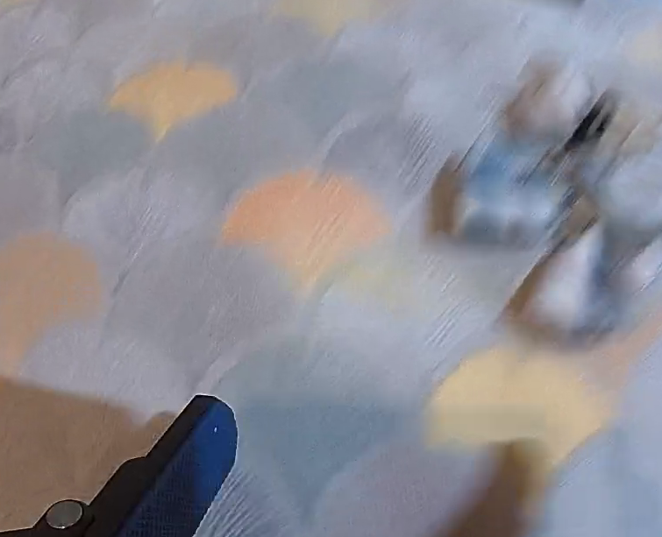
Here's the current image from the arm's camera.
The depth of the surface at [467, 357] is 16 cm.
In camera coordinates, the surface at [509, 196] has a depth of 17 cm.
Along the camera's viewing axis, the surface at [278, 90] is 22 cm out.
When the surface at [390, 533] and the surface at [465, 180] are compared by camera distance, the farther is the surface at [465, 180].
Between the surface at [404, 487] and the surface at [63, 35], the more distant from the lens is the surface at [63, 35].
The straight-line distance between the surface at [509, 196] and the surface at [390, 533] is 11 cm.
